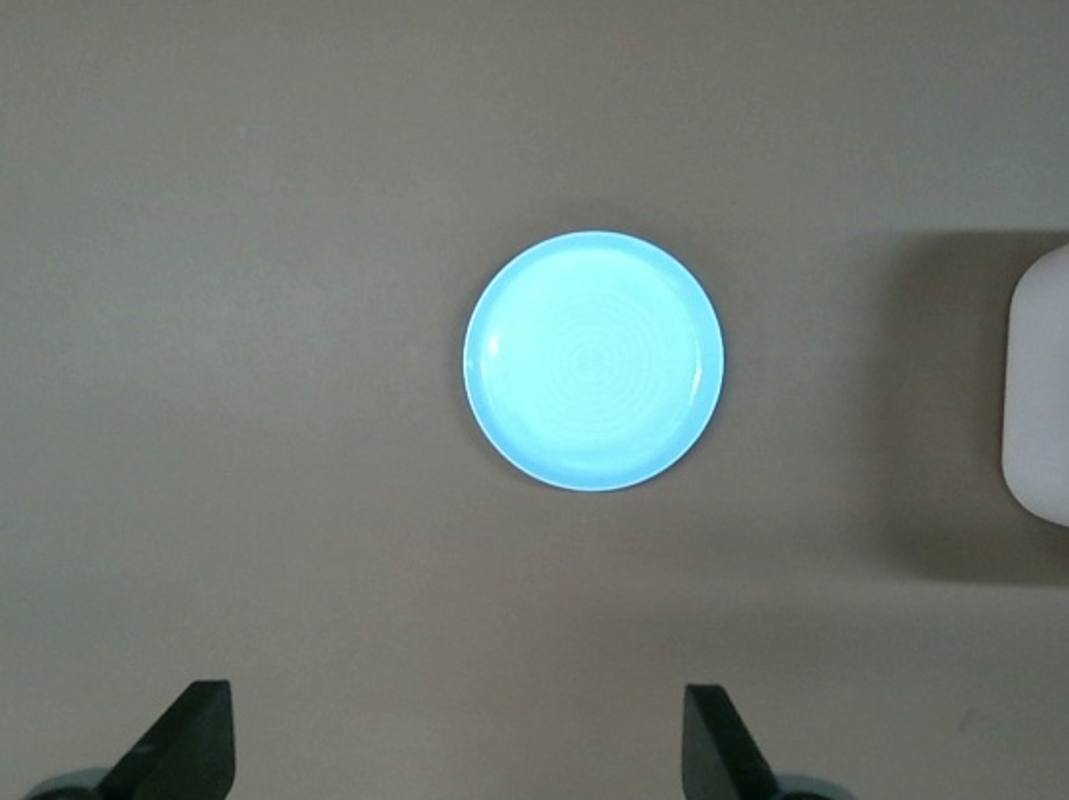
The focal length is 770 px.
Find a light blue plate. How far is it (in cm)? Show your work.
Location: (592, 341)
Edges: (464, 361), (722, 361)
Span in the image = 722 − 464 = 258 px
Physical span ≈ 18.5 cm
Distance from the camera = focal length × physical span ÷ span in the image = 770 × 18.5 ÷ 258 = 55.2 cm
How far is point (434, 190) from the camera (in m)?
0.565
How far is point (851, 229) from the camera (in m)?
0.555
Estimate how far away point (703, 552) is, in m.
0.568
